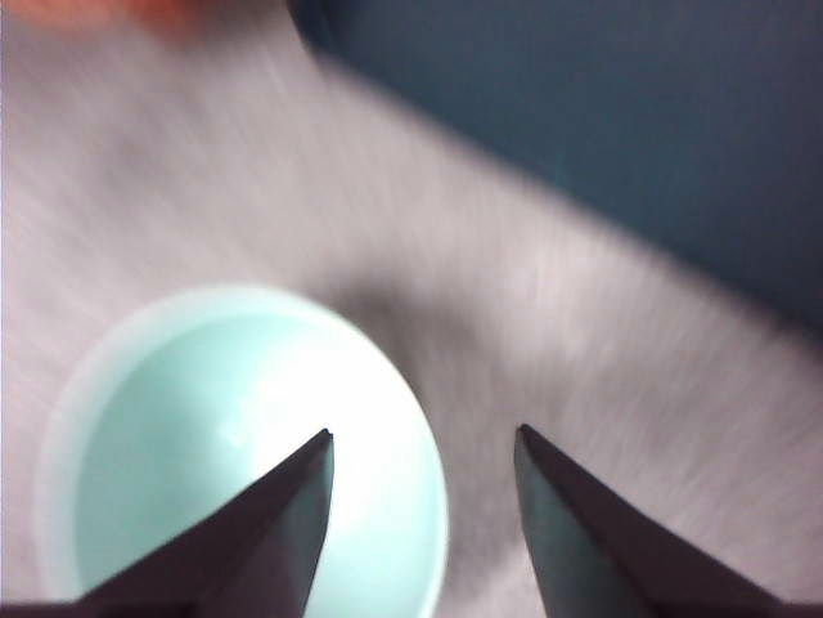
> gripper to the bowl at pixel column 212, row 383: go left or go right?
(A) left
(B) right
(A) left
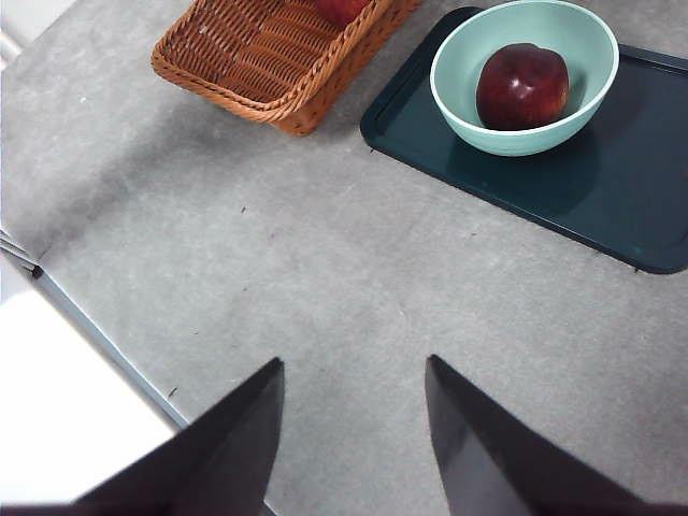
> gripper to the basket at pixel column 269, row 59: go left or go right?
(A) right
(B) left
(B) left
